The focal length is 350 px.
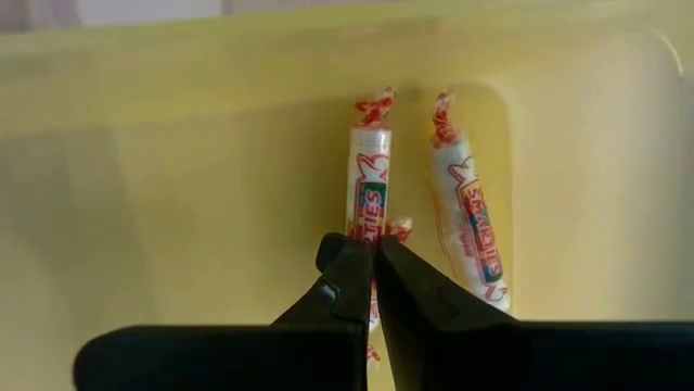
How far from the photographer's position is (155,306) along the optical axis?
0.109 metres

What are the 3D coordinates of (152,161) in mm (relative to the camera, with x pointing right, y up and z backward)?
(-55, 9, -100)

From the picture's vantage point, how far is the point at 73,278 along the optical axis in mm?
101

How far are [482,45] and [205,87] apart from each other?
0.090 m

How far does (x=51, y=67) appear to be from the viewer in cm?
9.1

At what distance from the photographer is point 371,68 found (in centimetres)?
11.1

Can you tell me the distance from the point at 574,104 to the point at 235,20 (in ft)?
0.401

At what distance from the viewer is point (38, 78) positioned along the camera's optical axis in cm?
9.1

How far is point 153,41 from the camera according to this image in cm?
9.5

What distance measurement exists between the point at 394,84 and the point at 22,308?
12.8 cm

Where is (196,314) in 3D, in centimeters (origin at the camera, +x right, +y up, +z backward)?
(-4.7, -3.9, -11.2)

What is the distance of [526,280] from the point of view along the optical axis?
14.0 cm

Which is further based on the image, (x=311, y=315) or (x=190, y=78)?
(x=190, y=78)

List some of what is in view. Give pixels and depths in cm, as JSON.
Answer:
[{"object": "pinkish stick", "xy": [369, 196], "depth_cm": 10.1}]

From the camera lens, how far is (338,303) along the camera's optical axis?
6.5 centimetres

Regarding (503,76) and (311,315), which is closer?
(311,315)

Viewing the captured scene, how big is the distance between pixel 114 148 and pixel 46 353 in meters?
0.065

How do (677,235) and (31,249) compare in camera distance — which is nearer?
(31,249)
